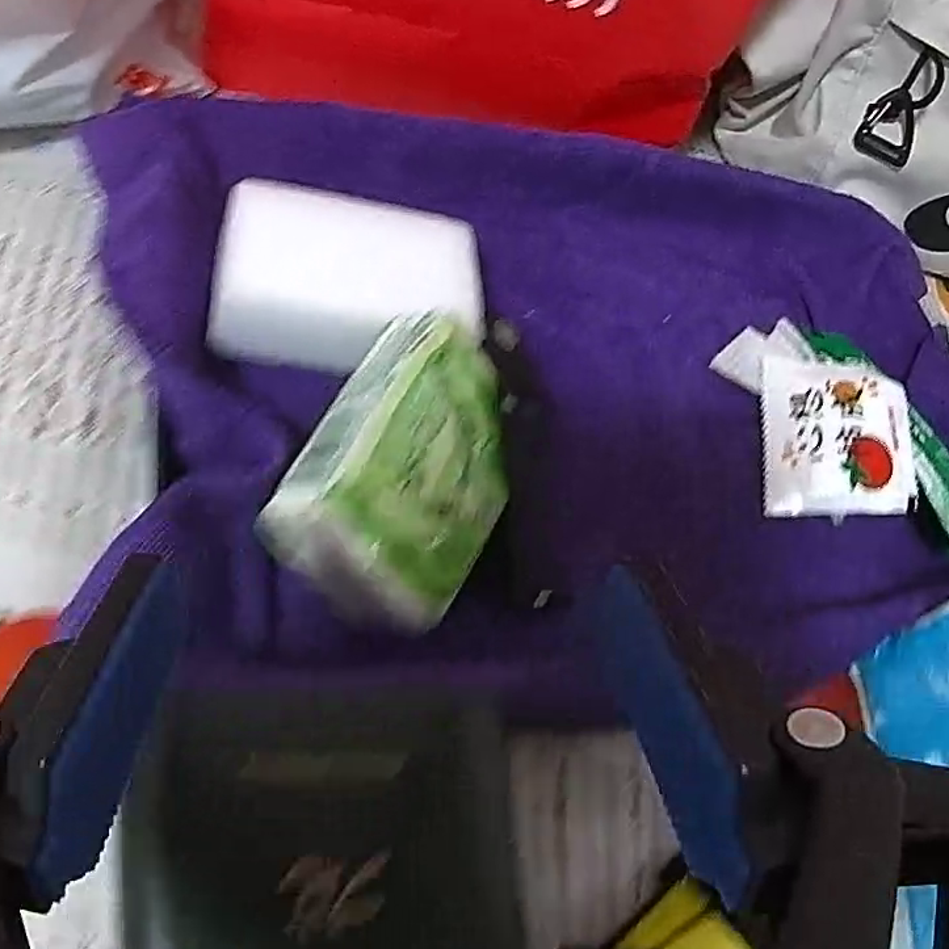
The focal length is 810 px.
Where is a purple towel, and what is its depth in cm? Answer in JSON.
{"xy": [617, 292], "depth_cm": 31.5}
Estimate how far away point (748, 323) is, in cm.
32.5
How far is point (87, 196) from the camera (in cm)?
27.9
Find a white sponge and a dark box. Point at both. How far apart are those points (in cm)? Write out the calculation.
White sponge: at (341, 292), depth ≈ 23.5 cm
Dark box: at (328, 895), depth ≈ 12.2 cm
Offset in the image plane ≈ 11.6 cm
Depth offset = 23.5 - 12.2 = 11.3 cm
Distance = √(offset in the image plane² + depth offset²) = √(11.6² + 11.3²) = 16.2 cm
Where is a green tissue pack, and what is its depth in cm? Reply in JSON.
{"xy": [394, 475], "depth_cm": 19.2}
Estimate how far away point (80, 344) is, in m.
0.244
